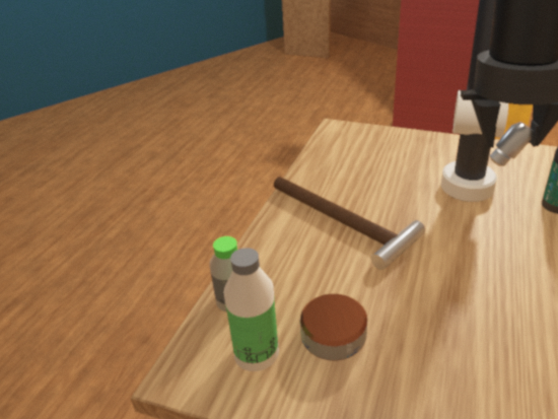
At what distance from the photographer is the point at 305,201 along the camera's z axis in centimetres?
87.1

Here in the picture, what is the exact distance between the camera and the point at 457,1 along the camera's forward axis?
1.808 m

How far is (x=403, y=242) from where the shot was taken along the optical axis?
0.752 m

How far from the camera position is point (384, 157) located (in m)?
1.006

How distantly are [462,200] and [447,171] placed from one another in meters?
0.059

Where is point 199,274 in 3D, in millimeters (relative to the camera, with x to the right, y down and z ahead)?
(-301, 247, 1961)

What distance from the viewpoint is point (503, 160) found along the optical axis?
461 millimetres

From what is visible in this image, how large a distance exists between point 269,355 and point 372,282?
196mm

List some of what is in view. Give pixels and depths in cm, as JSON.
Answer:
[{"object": "bottle", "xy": [251, 312], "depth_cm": 55.8}, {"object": "plug", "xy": [511, 143], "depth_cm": 45.0}, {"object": "hammer", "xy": [357, 223], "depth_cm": 80.1}]

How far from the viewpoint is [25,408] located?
1554 mm

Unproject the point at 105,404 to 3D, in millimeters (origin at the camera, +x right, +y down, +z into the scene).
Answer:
(-502, 564, 1542)

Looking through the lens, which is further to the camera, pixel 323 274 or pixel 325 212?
pixel 325 212

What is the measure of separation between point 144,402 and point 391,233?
40.9 centimetres

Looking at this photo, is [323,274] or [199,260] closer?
[323,274]

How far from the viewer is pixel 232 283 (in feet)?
1.821

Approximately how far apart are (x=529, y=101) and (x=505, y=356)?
1.133ft

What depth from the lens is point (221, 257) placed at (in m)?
0.650
